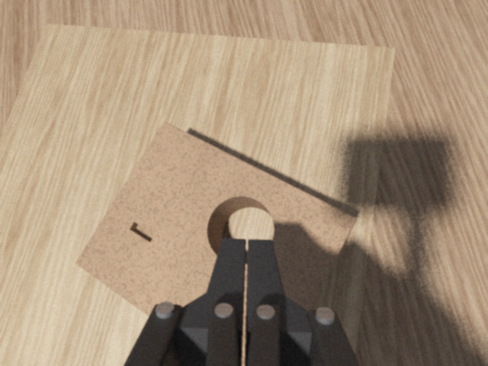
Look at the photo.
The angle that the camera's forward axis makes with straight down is 18°.
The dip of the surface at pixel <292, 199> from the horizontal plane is 0°.
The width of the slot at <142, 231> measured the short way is 0.5 cm.
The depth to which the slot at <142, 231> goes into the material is 0.6 cm.
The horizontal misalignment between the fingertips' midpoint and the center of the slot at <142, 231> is 7.2 cm.
